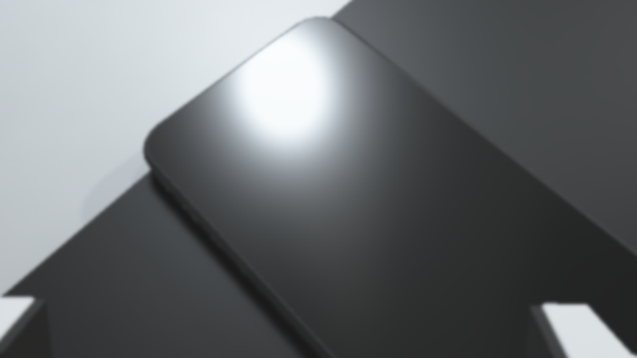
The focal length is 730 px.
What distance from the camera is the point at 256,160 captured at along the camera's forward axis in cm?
20.1

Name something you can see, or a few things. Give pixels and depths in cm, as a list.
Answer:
- phone [408, 235]: 18.6 cm

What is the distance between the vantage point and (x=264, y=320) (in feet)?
0.61

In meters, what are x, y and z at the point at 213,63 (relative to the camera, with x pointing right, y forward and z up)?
(-0.034, 0.234, 0.037)

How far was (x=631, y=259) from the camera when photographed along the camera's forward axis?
0.578ft

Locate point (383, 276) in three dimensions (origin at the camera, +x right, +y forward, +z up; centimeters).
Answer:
(1.6, 18.1, -2.4)

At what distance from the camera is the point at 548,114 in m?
0.21

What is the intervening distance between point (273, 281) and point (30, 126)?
0.10 metres

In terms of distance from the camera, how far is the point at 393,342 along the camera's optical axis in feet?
0.57

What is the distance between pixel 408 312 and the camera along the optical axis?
176mm

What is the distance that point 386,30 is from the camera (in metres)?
0.23

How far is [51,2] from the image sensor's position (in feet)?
0.84
